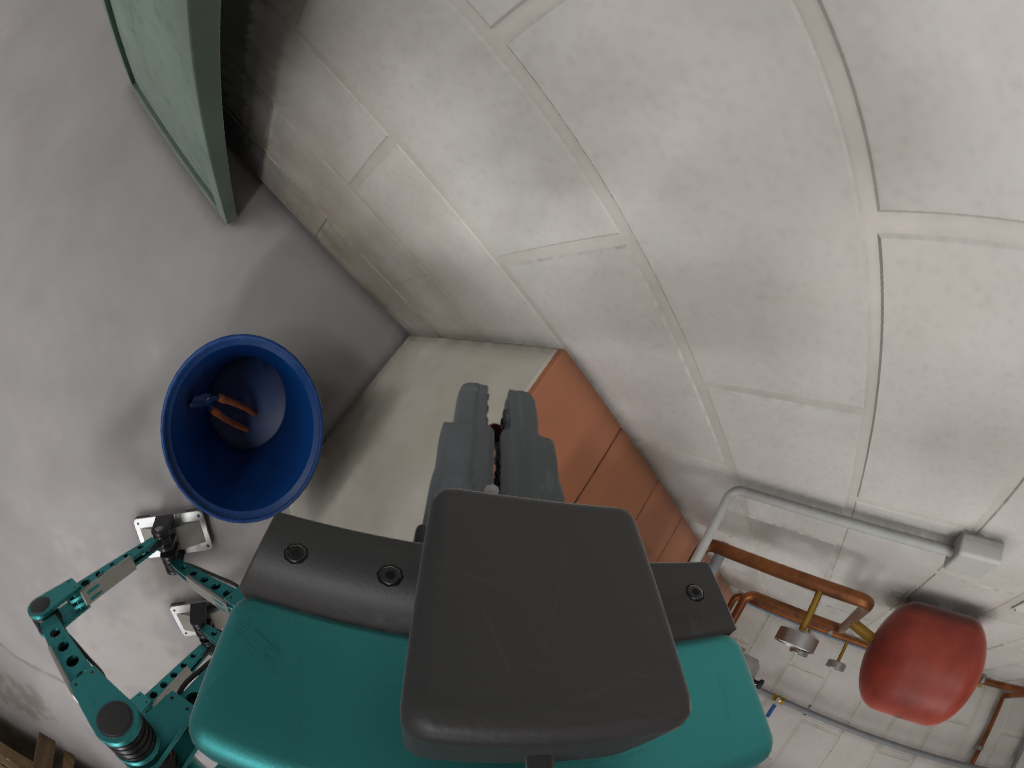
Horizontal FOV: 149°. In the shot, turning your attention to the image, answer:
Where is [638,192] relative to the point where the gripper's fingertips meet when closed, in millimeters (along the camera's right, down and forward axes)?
(104, -158, 106)

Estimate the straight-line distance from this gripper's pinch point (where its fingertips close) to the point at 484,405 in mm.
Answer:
22

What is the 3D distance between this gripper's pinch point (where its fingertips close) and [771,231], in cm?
22.6

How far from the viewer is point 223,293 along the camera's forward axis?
73.1 centimetres

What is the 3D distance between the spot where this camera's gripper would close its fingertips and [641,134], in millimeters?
214

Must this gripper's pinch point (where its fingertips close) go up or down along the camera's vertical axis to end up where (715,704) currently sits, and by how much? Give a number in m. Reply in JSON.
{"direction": "down", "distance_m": 0.042}

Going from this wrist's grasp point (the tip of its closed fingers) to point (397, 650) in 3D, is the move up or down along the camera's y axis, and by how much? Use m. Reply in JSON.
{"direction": "down", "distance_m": 0.027}

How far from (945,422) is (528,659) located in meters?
0.406

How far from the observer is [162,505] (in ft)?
2.211

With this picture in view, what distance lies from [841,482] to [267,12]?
902 mm

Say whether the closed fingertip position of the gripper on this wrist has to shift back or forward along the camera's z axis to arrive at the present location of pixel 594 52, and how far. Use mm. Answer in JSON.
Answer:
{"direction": "forward", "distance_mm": 24}

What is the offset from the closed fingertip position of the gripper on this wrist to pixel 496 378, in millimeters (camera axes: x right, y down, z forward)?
(-16, -22, 458)

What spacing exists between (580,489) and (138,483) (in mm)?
1032

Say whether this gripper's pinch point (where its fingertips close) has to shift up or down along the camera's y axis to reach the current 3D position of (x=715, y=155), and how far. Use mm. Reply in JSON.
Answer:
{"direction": "up", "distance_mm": 158}

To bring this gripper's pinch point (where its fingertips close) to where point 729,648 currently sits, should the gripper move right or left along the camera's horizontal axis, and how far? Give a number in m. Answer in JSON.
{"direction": "right", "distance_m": 0.050}

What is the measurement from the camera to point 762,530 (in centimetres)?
64.1

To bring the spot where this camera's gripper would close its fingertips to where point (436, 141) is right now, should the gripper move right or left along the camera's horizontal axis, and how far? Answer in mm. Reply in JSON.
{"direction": "left", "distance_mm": 68}

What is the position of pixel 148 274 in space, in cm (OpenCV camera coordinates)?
(-83.7, -25.2, 60.5)

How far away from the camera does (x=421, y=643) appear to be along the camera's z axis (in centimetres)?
3.3

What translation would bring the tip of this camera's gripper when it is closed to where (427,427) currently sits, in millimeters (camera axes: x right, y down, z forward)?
(-134, 60, 490)
